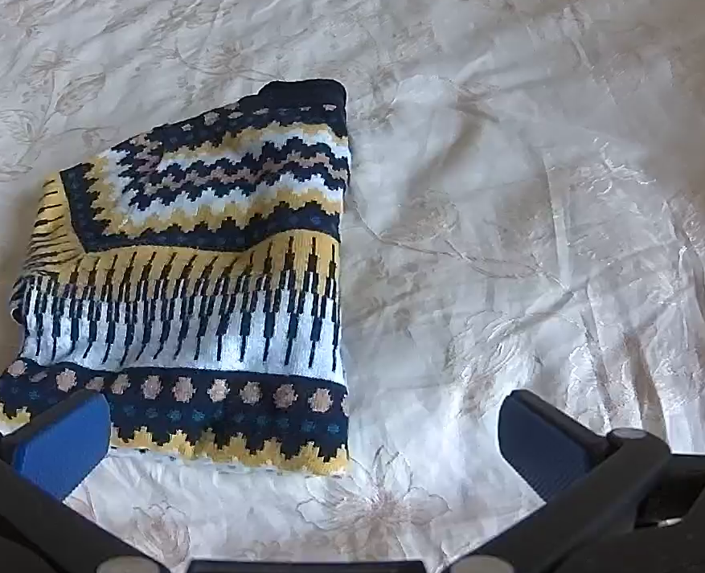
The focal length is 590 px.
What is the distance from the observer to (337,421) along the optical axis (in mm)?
291

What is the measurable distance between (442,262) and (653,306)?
130mm

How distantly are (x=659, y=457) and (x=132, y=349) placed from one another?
0.926 ft

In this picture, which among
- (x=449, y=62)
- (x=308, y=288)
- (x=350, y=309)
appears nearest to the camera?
(x=308, y=288)

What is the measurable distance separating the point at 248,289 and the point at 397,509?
0.139 m

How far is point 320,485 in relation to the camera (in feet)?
0.995

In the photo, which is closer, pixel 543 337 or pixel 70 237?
pixel 543 337

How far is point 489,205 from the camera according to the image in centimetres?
37.8

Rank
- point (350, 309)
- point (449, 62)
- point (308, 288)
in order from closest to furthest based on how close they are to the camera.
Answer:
point (308, 288), point (350, 309), point (449, 62)

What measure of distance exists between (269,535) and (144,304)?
0.143m

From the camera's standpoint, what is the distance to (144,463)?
0.316 meters

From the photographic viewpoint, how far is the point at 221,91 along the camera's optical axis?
49.2 centimetres

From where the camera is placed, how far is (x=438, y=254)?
1.183ft

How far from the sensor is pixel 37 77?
0.544 meters

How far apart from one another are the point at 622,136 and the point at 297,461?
32.0 centimetres

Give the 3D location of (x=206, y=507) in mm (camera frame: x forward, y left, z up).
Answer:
(305, 77, -121)

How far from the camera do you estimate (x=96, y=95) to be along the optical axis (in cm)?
51.3

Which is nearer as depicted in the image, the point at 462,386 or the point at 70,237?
the point at 462,386

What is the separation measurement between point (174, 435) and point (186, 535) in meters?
0.064

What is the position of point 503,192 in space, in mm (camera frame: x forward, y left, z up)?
(385, -100, 61)

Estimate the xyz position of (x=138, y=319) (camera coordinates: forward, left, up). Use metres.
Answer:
(0.317, 0.117, -0.019)

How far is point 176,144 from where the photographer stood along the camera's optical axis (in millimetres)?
415
